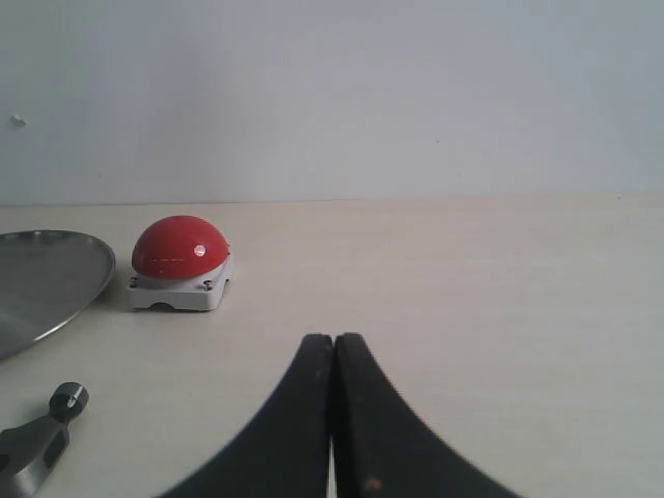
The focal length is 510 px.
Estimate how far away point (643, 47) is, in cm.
57.5
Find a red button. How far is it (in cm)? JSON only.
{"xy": [178, 249], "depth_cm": 47.4}
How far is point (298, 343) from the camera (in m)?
0.435
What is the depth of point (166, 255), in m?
0.473
